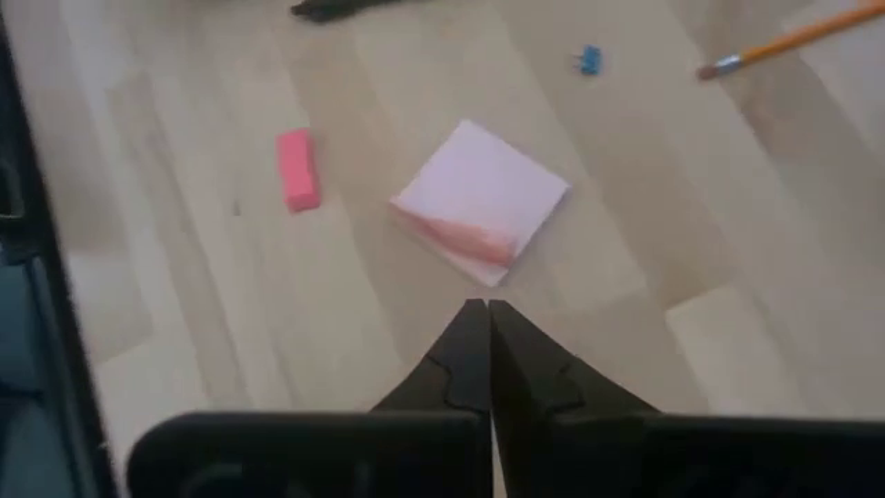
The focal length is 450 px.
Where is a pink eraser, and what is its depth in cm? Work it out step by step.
Pixel: (293, 143)
Edges: (291, 131), (304, 209)
Apparent span = √((304 − 291)² + (209 − 131)²) = 79 px
Physical span ≈ 5.1 cm
Distance = focal length × physical span ÷ apparent span = 450 × 5.1 ÷ 79 = 29.1 cm
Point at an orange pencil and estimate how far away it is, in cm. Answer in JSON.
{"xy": [819, 32], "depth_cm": 25.7}
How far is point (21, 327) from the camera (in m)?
0.285
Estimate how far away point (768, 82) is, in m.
0.257
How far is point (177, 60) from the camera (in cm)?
31.0
